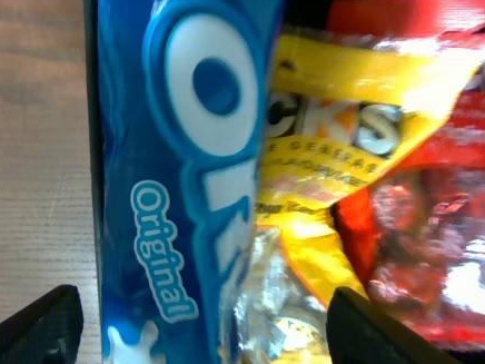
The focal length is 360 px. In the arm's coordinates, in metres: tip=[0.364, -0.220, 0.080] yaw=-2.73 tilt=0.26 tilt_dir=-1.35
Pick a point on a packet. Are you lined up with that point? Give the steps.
Packet: at (363, 100)
Going straight down, the gripper lands at: (198, 305)
Offset right in the picture ≈ 0.055 m
Offset up in the picture ≈ 0.053 m
Picture right, in the arm's axes = (cos(yaw), sin(yaw)) = (cos(-2.73), sin(-2.73)) = (-0.916, -0.400)
Picture up, in the arm's axes = (-sin(yaw), cos(yaw)) = (0.400, -0.916)
Move = offset right × picture right + offset up × picture up = 0.055 × (-0.916, -0.400) + 0.053 × (0.400, -0.916) = (-0.029, -0.071) m
Target = tip + move = (0.364, -0.220) + (-0.029, -0.071) = (0.335, -0.291) m
Length of the move = √((-0.029)² + (-0.071)²) = 0.077 m
Lined up (within 0.02 m)? 0.077 ≥ 0.02, so no
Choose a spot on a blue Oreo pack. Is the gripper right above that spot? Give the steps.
Blue Oreo pack: at (188, 27)
Going straight down, the gripper lands at: (198, 305)
Offset right in the picture ≈ -0.003 m
Offset up in the picture ≈ 0.069 m
Picture right, in the arm's axes = (cos(yaw), sin(yaw)) = (cos(-2.73), sin(-2.73)) = (-0.916, -0.400)
Picture up, in the arm's axes = (-sin(yaw), cos(yaw)) = (0.400, -0.916)
Move = offset right × picture right + offset up × picture up = -0.003 × (-0.916, -0.400) + 0.069 × (0.400, -0.916) = (0.030, -0.062) m
Target = tip + move = (0.364, -0.220) + (0.030, -0.062) = (0.394, -0.282) m
Length of the move = √(0.030² + (-0.062)²) = 0.069 m
Lined up (within 0.02 m)? 0.069 ≥ 0.02, so no
